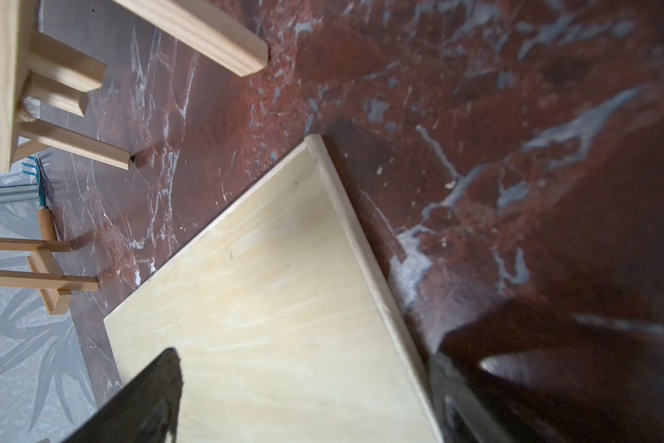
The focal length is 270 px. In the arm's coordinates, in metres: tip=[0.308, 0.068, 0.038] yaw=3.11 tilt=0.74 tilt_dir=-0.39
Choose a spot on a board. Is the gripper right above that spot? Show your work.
Board: at (269, 302)
Where the gripper would land: (339, 328)
Gap right in the picture ~ -0.042 m
Gap up in the picture ~ -0.006 m, ignoring height (the point only appears above the landing spot because of the viewpoint)
Picture right, in the arm's axes = (cos(yaw), sin(yaw)) = (cos(3.11), sin(3.11)) = (-1.000, 0.032)
Picture up, in the arm's axes = (-sin(yaw), cos(yaw)) = (-0.032, -1.000)
Move = gap right * picture right + gap up * picture up = -0.042 * (-1.000, 0.032) + (-0.006) * (-0.032, -1.000) = (0.042, 0.005) m
New position = tip + move = (0.308, 0.068) + (0.042, 0.005) = (0.350, 0.073) m
Length of the move = sqrt(0.042**2 + 0.005**2) = 0.042 m
Lined up (within 0.02 m)? 0.042 >= 0.02, so no
